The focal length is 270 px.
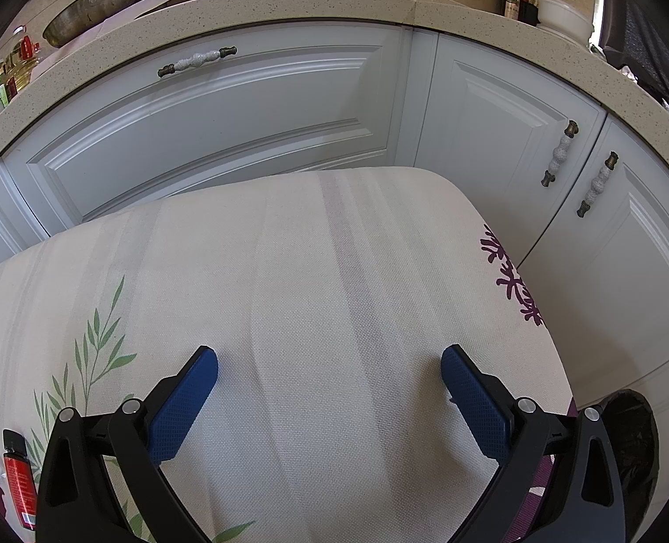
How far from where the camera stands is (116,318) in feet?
0.383

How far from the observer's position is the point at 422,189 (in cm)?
18.4

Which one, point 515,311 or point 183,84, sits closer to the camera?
point 515,311

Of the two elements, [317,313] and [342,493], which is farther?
[317,313]

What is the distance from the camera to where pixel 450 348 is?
0.102 meters

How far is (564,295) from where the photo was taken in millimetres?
351

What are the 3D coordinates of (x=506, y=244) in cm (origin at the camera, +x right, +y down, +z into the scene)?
(32.9, -5.2, 44.5)

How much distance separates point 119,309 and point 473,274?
8.02 inches

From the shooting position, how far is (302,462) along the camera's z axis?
0.279ft

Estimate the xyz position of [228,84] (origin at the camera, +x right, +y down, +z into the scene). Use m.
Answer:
(-0.166, -0.296, 0.331)

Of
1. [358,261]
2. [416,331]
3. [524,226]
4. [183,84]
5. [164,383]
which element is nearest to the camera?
[164,383]

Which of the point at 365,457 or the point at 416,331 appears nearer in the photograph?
the point at 365,457

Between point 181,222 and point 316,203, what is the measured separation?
9.2 cm

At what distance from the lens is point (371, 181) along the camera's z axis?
0.187 m

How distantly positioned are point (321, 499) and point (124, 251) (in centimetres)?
18.5

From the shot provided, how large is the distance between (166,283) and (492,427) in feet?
0.539

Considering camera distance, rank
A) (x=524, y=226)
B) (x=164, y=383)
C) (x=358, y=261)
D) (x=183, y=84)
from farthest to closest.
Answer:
(x=524, y=226)
(x=183, y=84)
(x=358, y=261)
(x=164, y=383)

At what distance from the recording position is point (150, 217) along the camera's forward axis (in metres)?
0.166

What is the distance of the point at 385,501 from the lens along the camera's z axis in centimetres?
7.4

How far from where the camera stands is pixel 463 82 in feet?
1.185

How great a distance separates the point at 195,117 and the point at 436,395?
0.468m

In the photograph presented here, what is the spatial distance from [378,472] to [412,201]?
0.158 meters

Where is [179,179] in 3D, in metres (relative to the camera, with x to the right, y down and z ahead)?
(-0.276, -0.166, 0.412)
